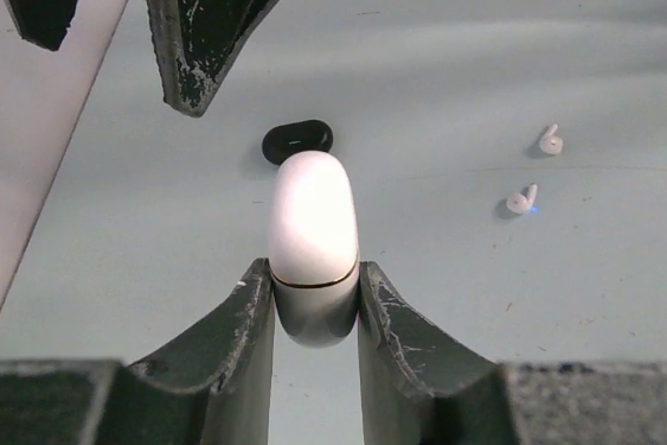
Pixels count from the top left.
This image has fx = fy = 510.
Input: how long is the white case
(in metres) Return JSON.
Output: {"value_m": 0.053}
Input: How much is the width of the white case? (in metres) Return JSON.
Output: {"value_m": 0.023}
Input: What is the distance between the camera and the white case? (in metres) Return JSON.
Output: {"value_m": 0.126}
